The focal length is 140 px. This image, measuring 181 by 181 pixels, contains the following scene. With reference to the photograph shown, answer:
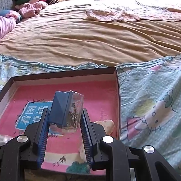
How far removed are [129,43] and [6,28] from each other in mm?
1016

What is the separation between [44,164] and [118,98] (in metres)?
0.180

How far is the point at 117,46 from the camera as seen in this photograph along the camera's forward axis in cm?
45.2

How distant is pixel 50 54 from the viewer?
0.507 metres

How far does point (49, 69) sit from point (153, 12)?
0.634 meters

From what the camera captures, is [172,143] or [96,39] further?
[96,39]

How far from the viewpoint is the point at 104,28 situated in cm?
56.8

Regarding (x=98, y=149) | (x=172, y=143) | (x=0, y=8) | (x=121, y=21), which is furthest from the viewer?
(x=0, y=8)

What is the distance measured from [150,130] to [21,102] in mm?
310

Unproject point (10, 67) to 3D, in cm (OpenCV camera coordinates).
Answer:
(-32.6, -9.4, 49.5)

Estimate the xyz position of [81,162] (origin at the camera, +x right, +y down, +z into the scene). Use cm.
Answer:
(-1.0, 11.9, 20.6)

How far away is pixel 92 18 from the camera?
2.182 ft

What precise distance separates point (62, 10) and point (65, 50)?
0.825 metres

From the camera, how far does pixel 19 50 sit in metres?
0.602

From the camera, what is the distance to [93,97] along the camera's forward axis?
305 mm

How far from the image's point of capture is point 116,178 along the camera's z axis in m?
0.052

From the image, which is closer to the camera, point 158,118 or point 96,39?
point 158,118

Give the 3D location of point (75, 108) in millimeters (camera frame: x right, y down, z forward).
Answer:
(-13, 15, 115)

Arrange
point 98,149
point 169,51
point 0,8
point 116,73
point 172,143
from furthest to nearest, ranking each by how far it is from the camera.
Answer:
point 0,8
point 169,51
point 116,73
point 172,143
point 98,149

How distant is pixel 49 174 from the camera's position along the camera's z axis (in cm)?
18.2

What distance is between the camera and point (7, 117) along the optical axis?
300 mm

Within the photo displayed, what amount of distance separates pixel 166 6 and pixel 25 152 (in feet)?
3.306

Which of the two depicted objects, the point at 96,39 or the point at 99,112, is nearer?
the point at 99,112
